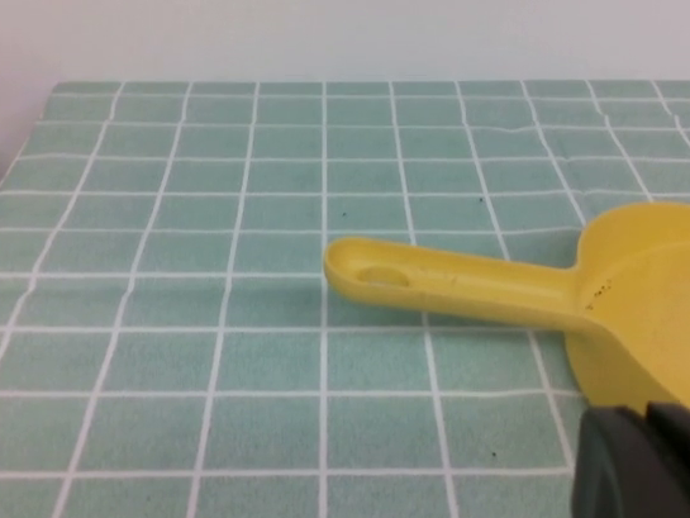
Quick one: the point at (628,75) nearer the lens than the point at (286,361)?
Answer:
nope
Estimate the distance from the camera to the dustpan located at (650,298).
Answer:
0.405 m
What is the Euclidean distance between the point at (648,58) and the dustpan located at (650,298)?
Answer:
0.290 m
